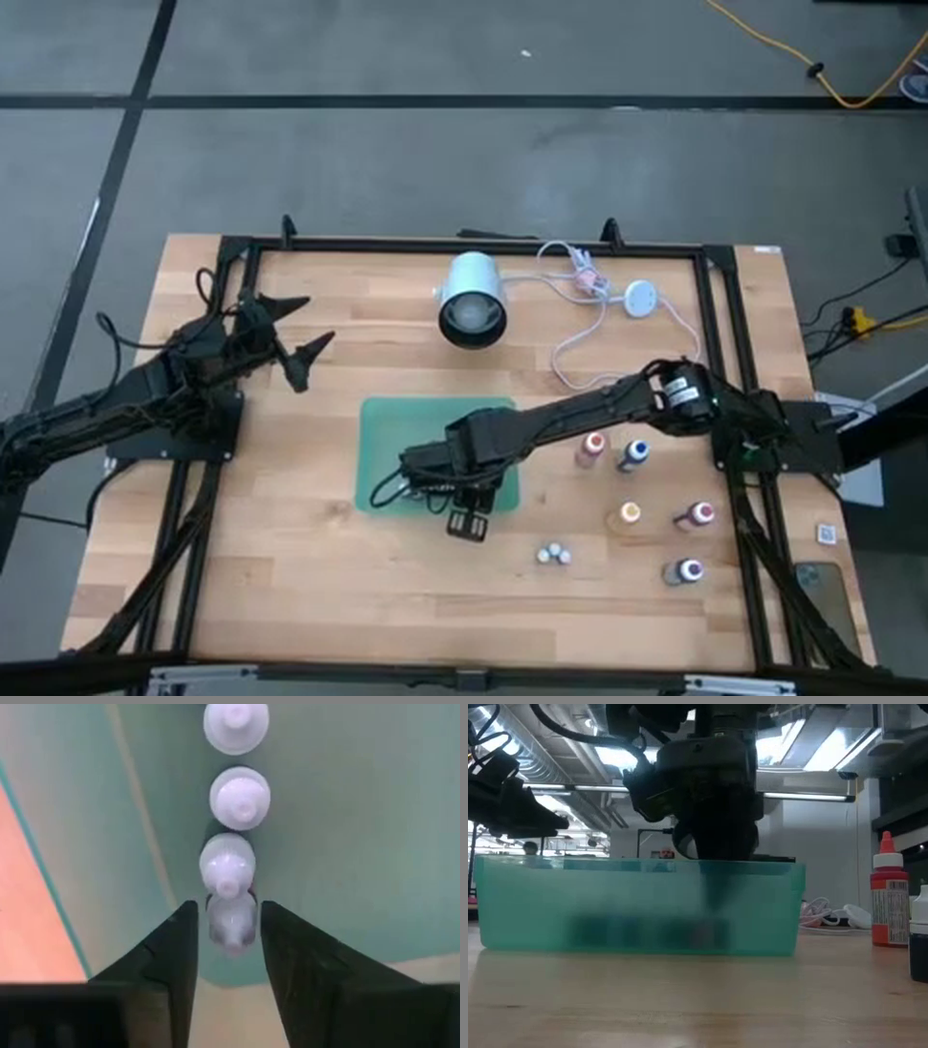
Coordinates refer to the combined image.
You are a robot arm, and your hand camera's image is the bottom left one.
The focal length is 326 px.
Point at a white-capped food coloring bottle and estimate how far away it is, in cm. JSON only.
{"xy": [230, 919], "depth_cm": 10.5}
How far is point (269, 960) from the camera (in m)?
0.097
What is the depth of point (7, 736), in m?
0.125
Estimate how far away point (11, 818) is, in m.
0.137
